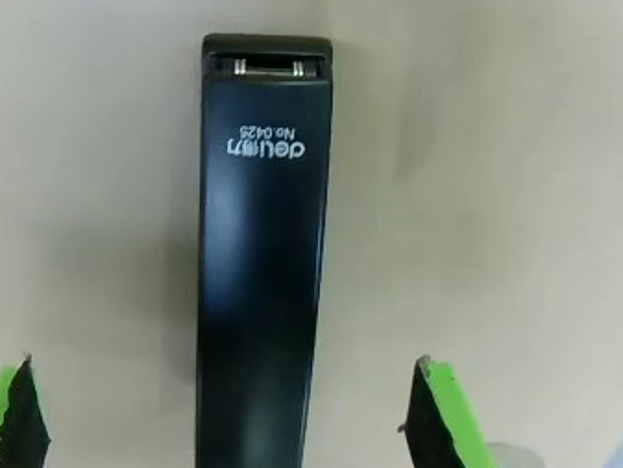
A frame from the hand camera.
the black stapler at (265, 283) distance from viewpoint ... 15 centimeters
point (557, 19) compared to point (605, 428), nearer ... Point (557, 19)
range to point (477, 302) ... 21 centimeters
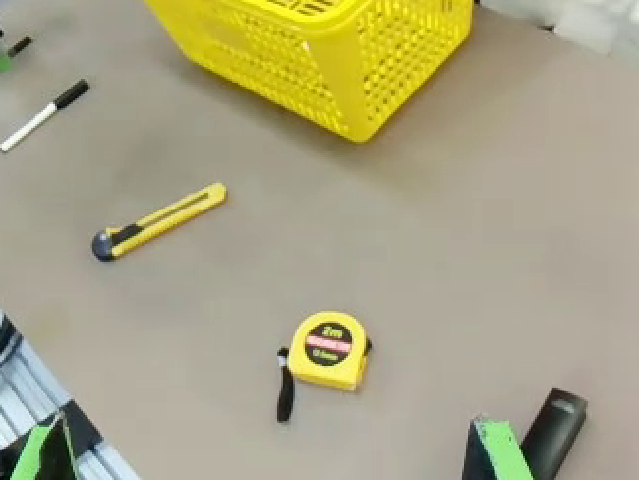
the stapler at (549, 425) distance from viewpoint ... 46 centimeters
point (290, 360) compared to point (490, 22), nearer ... Point (290, 360)
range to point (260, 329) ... 60 centimeters
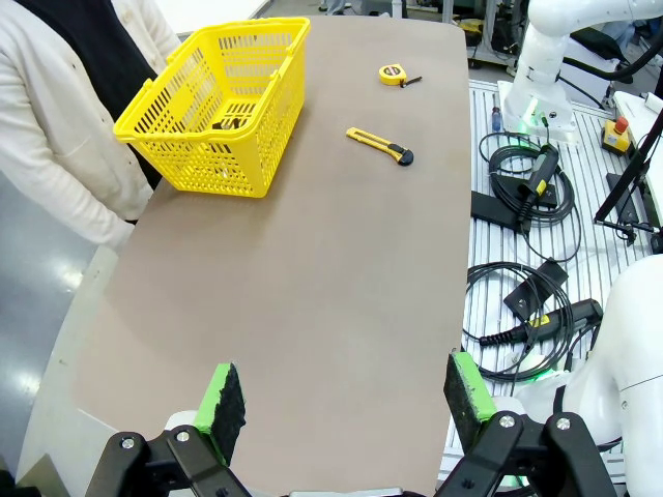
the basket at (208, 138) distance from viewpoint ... 48 centimeters
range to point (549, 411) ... 43 centimeters
